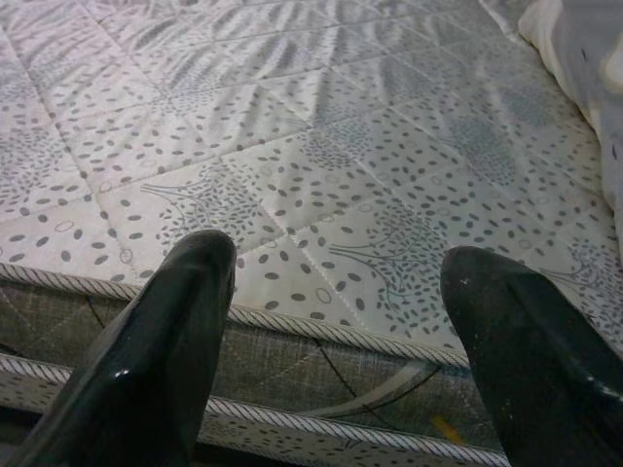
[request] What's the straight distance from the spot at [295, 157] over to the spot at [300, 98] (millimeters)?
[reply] 100 mm
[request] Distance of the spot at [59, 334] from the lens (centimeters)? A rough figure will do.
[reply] 24 cm
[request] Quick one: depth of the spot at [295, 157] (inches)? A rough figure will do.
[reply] 13 in
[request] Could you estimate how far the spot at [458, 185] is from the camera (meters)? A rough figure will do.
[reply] 0.34 m
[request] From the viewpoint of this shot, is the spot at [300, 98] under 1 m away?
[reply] Yes
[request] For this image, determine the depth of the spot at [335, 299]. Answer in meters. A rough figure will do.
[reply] 0.25 m
